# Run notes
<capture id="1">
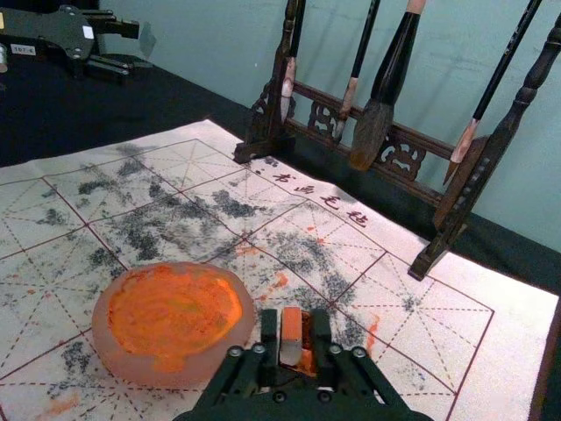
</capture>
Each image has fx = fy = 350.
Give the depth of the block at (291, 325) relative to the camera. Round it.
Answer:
15 centimetres
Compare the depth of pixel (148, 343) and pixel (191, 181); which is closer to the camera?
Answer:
Pixel (148, 343)
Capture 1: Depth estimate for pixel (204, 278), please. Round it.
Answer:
25 centimetres
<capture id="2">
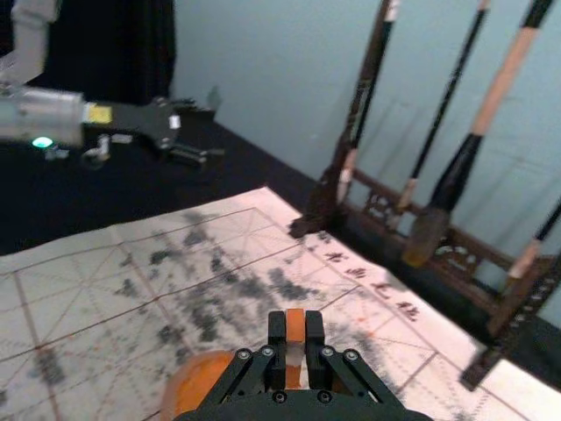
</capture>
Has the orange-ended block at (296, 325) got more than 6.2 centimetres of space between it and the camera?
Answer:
Yes
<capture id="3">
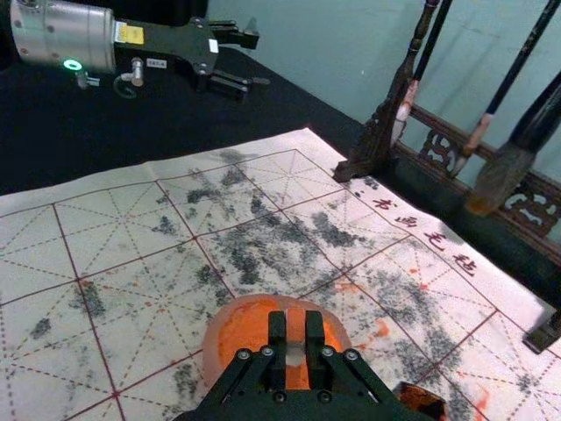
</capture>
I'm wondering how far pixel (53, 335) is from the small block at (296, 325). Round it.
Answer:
18 centimetres
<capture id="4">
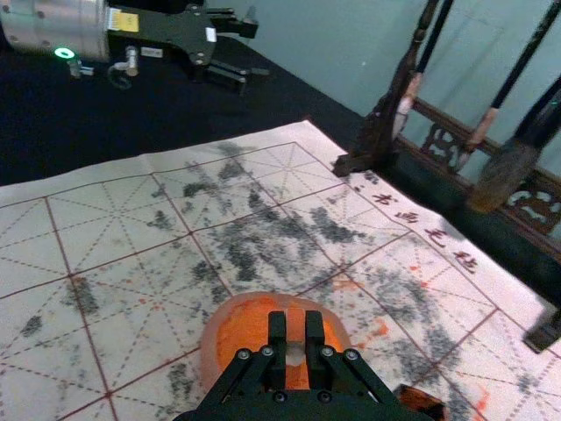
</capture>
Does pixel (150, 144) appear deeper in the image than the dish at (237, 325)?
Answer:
Yes
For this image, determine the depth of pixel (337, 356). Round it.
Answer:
13 centimetres
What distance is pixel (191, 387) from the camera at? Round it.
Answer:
22 centimetres
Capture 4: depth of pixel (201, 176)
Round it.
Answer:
38 centimetres
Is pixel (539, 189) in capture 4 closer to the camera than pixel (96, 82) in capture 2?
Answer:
Yes
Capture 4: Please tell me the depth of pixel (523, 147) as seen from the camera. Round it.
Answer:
26 centimetres
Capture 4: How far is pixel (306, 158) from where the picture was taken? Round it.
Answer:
44 centimetres
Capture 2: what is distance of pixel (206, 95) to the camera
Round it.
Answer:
84 centimetres
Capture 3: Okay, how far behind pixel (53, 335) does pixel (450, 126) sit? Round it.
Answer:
11 centimetres
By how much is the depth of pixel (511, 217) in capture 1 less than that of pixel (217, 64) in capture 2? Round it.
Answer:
38 centimetres
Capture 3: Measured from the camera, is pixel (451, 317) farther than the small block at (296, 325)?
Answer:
Yes
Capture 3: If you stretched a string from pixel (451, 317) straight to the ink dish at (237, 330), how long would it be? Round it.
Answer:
18 centimetres
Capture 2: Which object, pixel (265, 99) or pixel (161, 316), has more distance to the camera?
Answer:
Pixel (265, 99)
